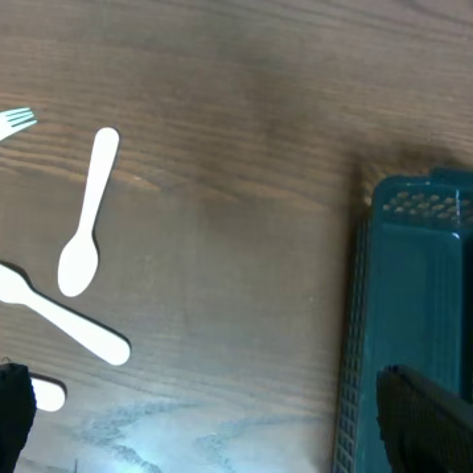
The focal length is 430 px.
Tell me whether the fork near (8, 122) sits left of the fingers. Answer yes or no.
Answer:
Yes.
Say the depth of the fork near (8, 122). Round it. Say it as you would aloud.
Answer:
Forty-one centimetres.
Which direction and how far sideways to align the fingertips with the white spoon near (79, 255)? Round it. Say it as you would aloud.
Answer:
Left eleven centimetres.
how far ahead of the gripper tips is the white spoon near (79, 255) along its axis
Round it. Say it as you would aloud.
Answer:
Twenty-seven centimetres.
